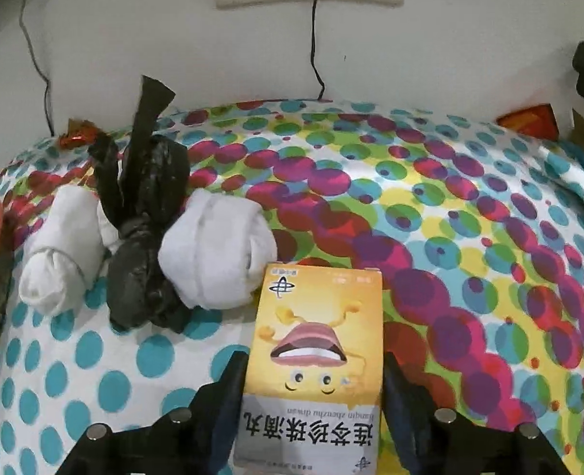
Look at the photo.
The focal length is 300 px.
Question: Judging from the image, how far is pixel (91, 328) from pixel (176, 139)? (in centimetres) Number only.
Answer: 19

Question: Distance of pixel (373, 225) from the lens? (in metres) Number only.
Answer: 0.18

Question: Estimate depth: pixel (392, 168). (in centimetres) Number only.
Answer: 21

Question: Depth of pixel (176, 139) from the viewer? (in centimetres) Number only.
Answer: 27

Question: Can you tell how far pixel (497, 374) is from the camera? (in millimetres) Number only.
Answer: 112

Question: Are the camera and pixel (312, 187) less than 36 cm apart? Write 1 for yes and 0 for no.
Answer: 1

